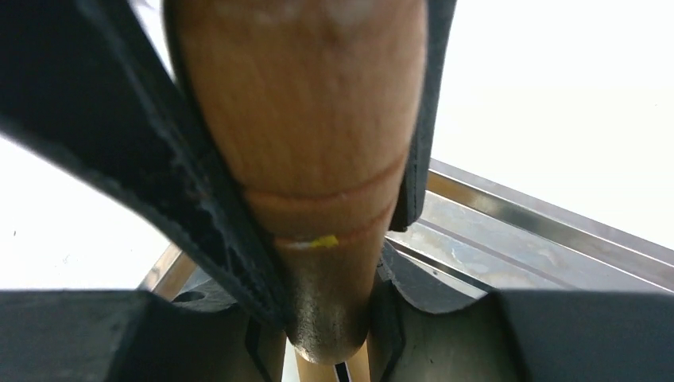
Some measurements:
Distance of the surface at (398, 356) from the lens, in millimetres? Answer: 74 millimetres
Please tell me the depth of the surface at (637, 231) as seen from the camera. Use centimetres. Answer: 21.5 centimetres
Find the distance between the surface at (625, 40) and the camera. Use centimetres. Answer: 29.4 centimetres
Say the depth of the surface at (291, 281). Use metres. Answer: 0.067 metres
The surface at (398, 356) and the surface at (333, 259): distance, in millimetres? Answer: 30 millimetres
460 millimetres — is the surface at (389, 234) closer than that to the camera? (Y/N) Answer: Y
